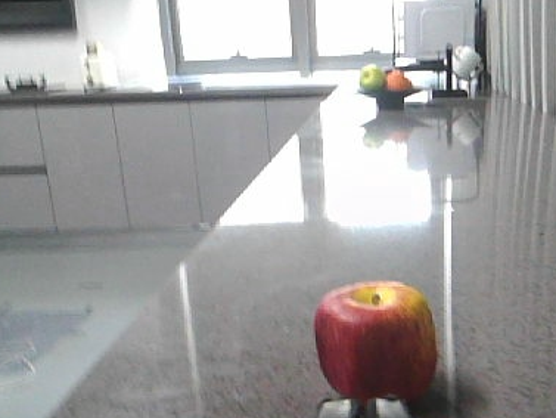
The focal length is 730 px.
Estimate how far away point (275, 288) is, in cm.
65.1
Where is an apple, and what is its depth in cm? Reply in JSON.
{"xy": [375, 336], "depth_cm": 39.4}
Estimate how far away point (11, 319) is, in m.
3.12
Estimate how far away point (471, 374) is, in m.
0.46
